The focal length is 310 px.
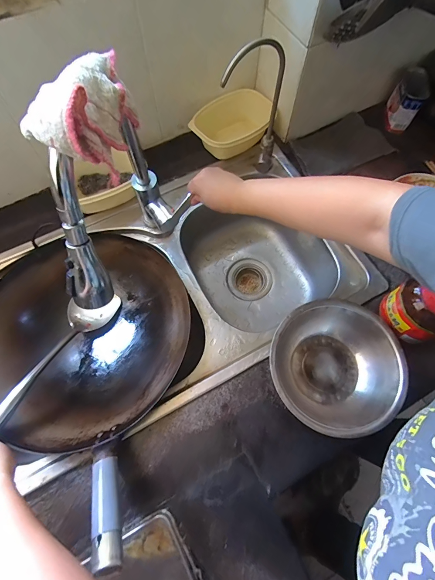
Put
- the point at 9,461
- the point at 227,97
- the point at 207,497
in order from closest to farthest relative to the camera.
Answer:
1. the point at 9,461
2. the point at 207,497
3. the point at 227,97

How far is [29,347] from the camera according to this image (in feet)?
1.93

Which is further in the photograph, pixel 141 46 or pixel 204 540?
pixel 141 46

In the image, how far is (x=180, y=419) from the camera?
51.6 centimetres

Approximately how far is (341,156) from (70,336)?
70.7 centimetres

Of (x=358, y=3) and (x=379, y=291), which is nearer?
(x=358, y=3)

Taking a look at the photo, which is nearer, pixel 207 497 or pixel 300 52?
pixel 207 497

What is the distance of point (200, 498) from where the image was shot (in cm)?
47.4

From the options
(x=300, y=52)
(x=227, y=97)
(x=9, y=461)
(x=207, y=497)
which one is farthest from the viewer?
(x=227, y=97)

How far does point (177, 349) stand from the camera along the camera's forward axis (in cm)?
56.6

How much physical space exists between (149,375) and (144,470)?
149 millimetres

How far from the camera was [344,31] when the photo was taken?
0.49 m

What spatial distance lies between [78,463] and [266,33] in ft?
2.75

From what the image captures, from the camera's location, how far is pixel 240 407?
52.2 centimetres

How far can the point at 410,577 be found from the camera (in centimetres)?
23.8

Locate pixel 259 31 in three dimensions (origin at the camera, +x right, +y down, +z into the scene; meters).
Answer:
(0.082, -0.509, 0.620)

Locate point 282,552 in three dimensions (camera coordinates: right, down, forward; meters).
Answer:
(0.093, 0.376, 0.452)

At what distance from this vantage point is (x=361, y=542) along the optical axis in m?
0.30

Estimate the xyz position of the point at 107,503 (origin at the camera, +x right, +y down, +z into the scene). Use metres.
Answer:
(-0.137, 0.268, 0.395)

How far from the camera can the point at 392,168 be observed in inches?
27.59

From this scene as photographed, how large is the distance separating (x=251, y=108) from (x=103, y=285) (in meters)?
0.58

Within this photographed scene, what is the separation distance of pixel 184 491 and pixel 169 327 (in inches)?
10.41

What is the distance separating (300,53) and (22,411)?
78.8 centimetres
